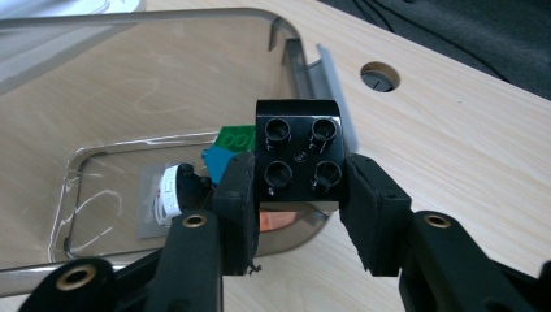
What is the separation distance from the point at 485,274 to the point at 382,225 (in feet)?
0.079

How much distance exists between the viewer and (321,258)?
245 millimetres

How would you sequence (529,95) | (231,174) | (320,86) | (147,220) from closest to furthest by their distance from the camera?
(231,174) → (320,86) → (147,220) → (529,95)

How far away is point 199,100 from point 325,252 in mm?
178

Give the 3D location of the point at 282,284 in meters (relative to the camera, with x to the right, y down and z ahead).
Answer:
(0.006, 0.107, 0.234)

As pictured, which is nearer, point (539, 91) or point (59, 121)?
point (59, 121)

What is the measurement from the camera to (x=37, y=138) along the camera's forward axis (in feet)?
0.806

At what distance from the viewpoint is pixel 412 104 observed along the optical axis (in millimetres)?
329

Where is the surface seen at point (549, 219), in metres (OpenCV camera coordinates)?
(0.265, 0.061, 0.272)

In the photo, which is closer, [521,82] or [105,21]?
[105,21]

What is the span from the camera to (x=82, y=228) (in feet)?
0.810

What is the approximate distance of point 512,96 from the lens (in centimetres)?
34.3

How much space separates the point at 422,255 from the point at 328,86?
0.125m

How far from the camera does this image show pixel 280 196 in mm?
94

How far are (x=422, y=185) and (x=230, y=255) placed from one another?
0.260 metres

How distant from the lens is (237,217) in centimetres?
7.3

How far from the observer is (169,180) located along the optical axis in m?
0.201
